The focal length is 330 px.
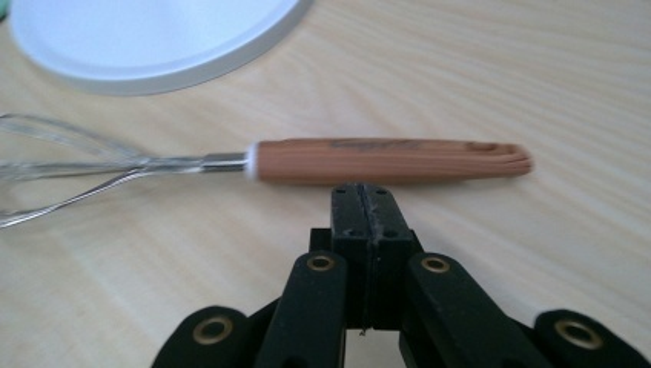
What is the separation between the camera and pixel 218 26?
20.0 centimetres

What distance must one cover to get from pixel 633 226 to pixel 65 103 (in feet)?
0.96

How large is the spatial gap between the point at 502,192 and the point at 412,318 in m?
0.10

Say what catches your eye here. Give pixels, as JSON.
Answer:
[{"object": "wooden-handled wire whisk", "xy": [383, 160]}]

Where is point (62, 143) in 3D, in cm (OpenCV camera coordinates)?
(-14.4, -2.2, 18.1)

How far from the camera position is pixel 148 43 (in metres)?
0.20

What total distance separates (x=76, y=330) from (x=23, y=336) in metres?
0.02

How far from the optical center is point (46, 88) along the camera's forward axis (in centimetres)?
20.1

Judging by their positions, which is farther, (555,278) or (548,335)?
(555,278)

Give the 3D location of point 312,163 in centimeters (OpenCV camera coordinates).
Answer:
(-0.5, -0.9, 14.1)

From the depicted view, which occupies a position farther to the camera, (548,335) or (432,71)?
(432,71)

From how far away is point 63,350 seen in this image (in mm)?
132

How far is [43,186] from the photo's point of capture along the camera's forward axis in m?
0.17

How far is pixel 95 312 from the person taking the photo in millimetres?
138

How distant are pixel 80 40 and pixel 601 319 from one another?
0.30 m

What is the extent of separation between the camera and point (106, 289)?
0.468 ft

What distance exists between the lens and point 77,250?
0.15 metres

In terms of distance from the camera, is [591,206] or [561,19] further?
[561,19]
